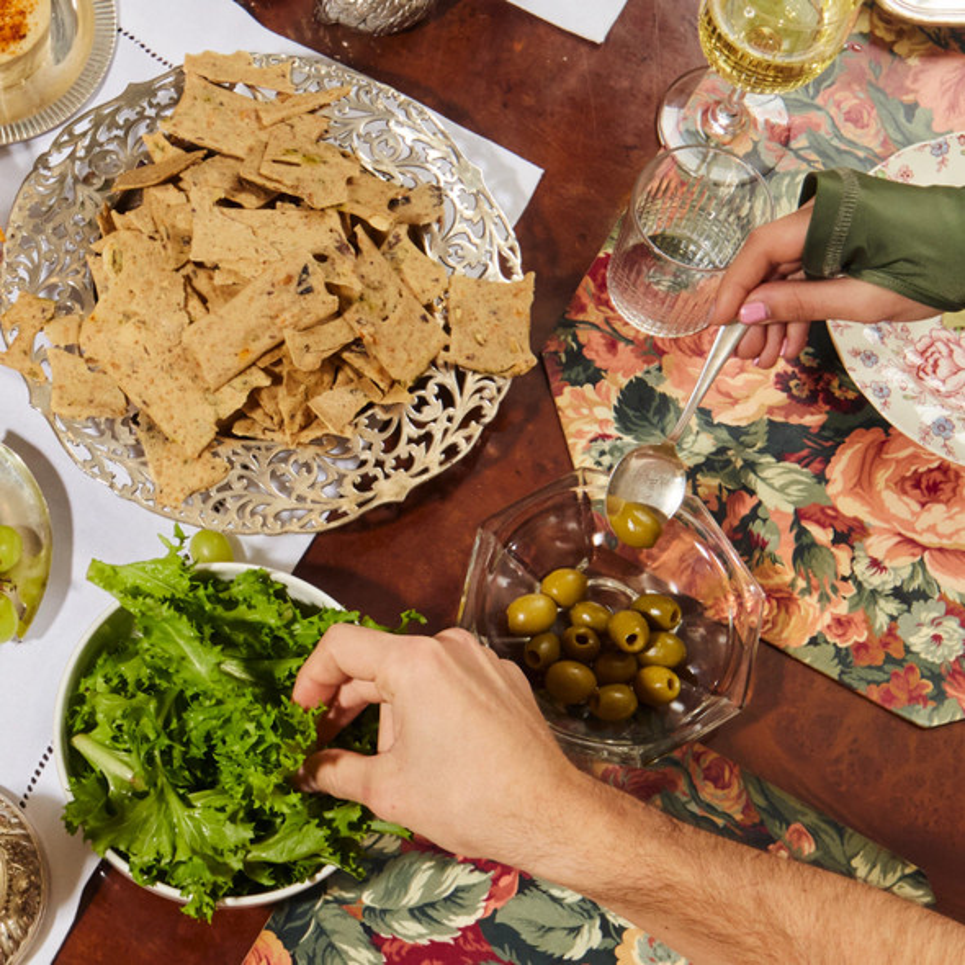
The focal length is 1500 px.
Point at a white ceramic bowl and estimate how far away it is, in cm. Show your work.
Position in the image: (84, 664)
Opposite edges: (205, 566), (218, 906)
Size in pixels = sqrt((218 - 205)^2 + (906 - 566)^2) = 340 px
Physical size: about 15.2 cm
Distance from the camera = focal length * physical size / size in pixels = 1500 * 15.2 / 340 = 67.1 cm
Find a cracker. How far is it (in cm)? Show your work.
Position in the image: (259, 318)
Opposite edges: (197, 362), (319, 275)
Size in pixels = sqrt((319 - 197)^2 + (362 - 275)^2) = 150 px
Physical size: about 7.1 cm
Distance from the camera = focal length * physical size / size in pixels = 1500 * 7.1 / 150 = 71.0 cm
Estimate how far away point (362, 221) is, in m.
0.742
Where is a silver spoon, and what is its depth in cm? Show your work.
Position in the image: (663, 458)
Opposite edges: (637, 501), (738, 323)
Size in pixels = sqrt((738 - 637)^2 + (501 - 323)^2) = 205 px
Physical size: about 9.9 cm
Distance from the camera = focal length * physical size / size in pixels = 1500 * 9.9 / 205 = 72.4 cm
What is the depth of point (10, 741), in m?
0.705
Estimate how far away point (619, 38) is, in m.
0.834
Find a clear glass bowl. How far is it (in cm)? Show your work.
Position in the image: (617, 584)
Opposite edges: (496, 516), (745, 695)
Size in pixels = sqrt((745 - 496)^2 + (695 - 516)^2) = 307 px
Physical size: about 14.6 cm
Distance from the camera = focal length * physical size / size in pixels = 1500 * 14.6 / 307 = 71.3 cm
